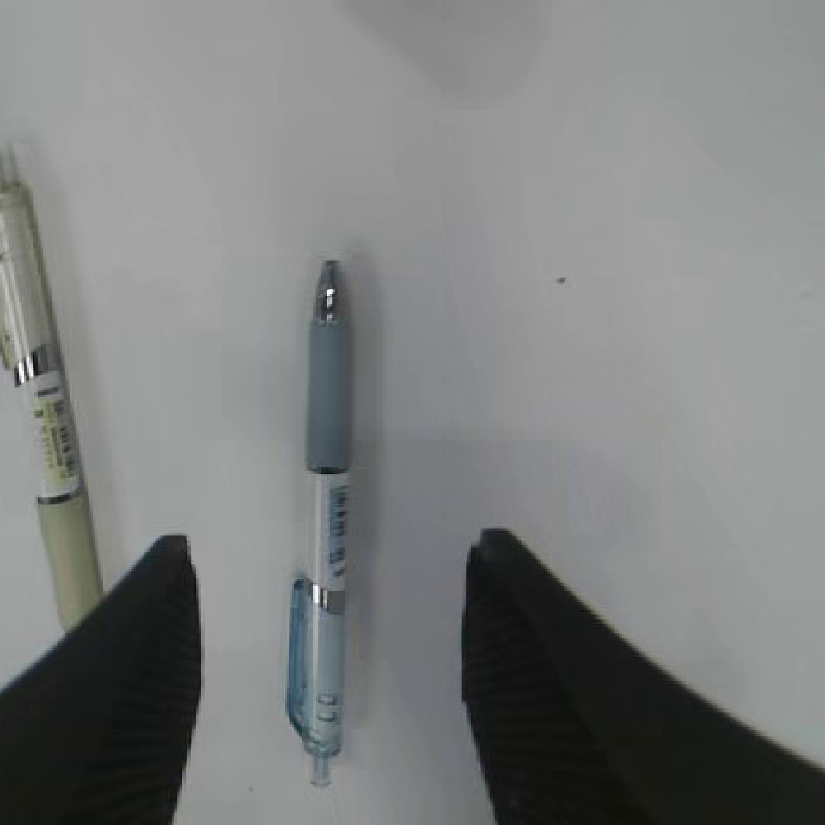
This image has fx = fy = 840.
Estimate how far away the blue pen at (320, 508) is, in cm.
24.4
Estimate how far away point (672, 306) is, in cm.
21.8
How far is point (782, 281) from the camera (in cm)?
21.5
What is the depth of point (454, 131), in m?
0.21
